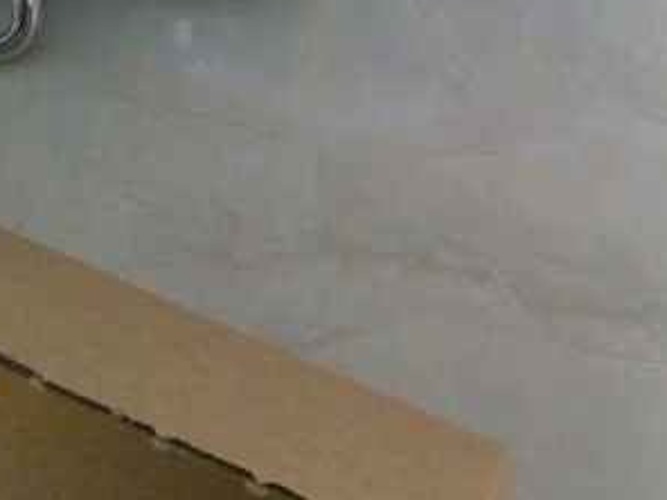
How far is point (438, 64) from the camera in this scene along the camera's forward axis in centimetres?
31.1

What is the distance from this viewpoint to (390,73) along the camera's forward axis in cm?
31.0

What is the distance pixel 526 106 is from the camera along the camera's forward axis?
11.80 inches

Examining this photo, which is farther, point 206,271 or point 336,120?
point 336,120

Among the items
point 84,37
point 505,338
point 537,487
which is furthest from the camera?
point 84,37

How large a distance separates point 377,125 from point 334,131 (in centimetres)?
1.4

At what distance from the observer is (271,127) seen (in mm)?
302

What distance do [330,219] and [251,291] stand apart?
0.034m

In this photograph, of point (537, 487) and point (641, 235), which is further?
point (641, 235)

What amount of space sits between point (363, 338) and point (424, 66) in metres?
0.104

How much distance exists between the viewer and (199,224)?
286 millimetres

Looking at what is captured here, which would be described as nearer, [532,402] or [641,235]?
[532,402]

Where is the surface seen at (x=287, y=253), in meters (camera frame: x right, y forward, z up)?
(-0.014, 0.279, -0.001)

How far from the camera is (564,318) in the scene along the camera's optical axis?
0.858 feet

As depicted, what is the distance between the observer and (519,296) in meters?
0.266

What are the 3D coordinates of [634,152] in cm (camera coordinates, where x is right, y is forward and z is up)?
(10.0, 28.8, 3.3)

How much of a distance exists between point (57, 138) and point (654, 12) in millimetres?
212

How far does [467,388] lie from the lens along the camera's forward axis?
0.830 feet

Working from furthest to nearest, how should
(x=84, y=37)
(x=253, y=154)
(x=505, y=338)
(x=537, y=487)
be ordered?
1. (x=84, y=37)
2. (x=253, y=154)
3. (x=505, y=338)
4. (x=537, y=487)

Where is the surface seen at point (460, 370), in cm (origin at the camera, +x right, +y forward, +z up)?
(3.7, 25.6, -3.5)

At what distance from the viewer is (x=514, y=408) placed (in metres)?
0.249

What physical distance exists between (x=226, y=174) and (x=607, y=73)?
0.442ft

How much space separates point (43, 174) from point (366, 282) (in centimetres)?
11.1
